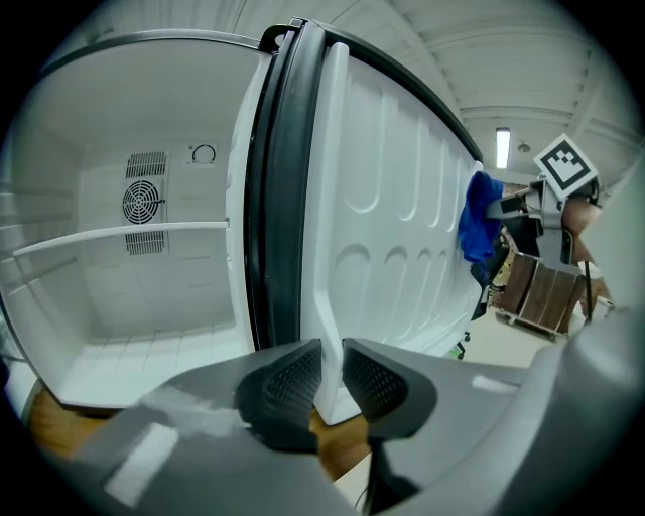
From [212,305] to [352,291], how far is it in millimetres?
337

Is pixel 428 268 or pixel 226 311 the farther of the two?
pixel 226 311

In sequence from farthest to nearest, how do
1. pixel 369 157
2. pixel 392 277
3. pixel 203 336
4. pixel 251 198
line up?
pixel 203 336 > pixel 392 277 > pixel 369 157 > pixel 251 198

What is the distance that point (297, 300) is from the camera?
0.399 ft

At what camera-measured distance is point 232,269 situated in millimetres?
147

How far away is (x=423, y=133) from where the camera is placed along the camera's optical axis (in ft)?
0.447

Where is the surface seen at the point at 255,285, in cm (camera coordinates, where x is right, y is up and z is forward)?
(-5.5, -1.8, 10.9)

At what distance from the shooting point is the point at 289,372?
75 millimetres

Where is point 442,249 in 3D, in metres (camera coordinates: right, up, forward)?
(0.182, 0.021, 0.208)

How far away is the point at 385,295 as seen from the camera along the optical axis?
0.173 m

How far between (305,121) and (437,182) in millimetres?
185

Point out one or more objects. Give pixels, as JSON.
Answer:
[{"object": "round fan vent", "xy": [140, 201]}, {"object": "cloth", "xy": [478, 218]}, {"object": "shelf", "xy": [119, 231]}]

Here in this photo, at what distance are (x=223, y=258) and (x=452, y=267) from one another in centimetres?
46.4

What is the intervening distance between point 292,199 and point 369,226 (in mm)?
74

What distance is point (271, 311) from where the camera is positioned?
0.114 metres

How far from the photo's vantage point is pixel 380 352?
0.083 meters

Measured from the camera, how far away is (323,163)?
88 mm
